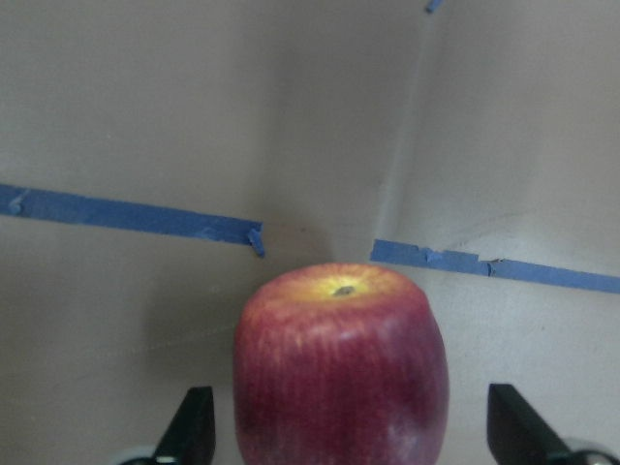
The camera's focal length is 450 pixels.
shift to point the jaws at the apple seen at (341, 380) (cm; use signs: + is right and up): [-0.4, 1.8]
